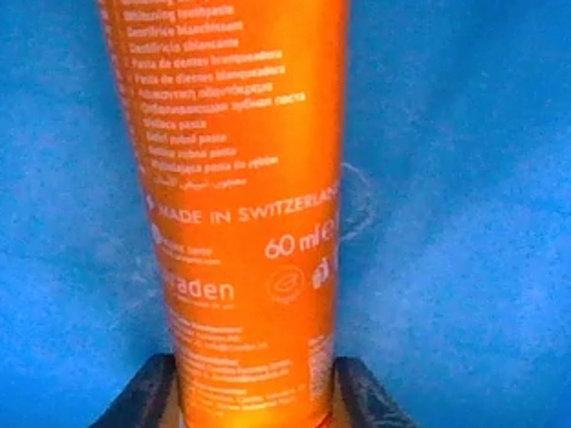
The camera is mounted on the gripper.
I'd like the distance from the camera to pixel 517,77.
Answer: 13.4cm
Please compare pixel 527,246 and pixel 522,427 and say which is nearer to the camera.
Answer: pixel 527,246
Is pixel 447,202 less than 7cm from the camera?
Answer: no
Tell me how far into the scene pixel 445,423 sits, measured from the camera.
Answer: 17.2cm
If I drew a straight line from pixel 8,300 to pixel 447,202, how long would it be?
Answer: 8.8cm
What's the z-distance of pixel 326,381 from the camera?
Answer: 13.7cm
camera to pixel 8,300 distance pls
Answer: 15.6cm
